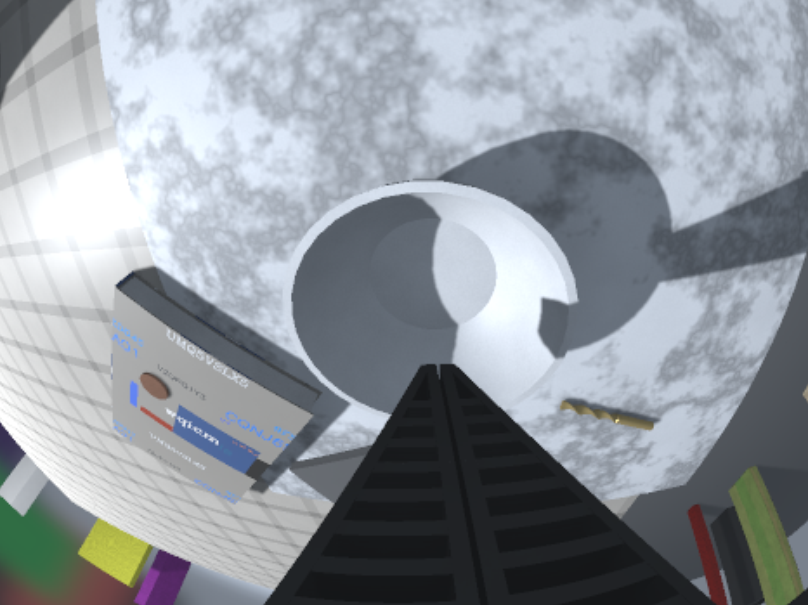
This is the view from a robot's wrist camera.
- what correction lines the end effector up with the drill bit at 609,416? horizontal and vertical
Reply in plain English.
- 0.100 m to the right and 0.059 m down to line up with the drill bit at 609,416.
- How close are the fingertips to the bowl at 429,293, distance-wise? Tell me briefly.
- About 0.045 m from the bowl at 429,293.
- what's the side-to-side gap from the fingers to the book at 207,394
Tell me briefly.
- Approximately 0.115 m to the left.
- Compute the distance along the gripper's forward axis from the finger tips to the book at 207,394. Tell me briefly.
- About 0.059 m, forward only.
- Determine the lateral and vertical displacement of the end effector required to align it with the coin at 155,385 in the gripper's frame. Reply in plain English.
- 0.153 m to the left and 0.056 m down in the tool frame.
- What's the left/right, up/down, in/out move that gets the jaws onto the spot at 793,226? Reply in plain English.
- 0.176 m to the right, 0.051 m up and 0.017 m forward in the hand's frame.
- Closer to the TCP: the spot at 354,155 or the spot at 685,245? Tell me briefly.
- Pretty sure it's the spot at 354,155.
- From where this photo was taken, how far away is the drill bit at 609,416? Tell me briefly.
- About 0.169 m from the camera.
